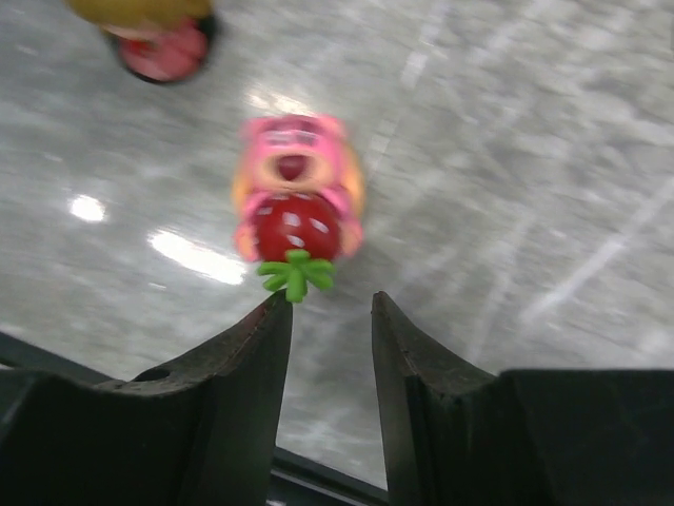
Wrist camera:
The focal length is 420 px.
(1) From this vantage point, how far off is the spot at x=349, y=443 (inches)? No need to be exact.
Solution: approx. 8 in
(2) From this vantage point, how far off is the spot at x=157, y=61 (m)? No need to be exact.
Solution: approx. 0.16 m
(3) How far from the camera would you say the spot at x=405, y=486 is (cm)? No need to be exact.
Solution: approx. 8 cm
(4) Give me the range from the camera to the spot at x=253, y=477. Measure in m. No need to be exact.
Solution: approx. 0.09 m
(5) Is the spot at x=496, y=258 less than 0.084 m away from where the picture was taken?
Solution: no
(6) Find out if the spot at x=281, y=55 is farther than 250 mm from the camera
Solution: no
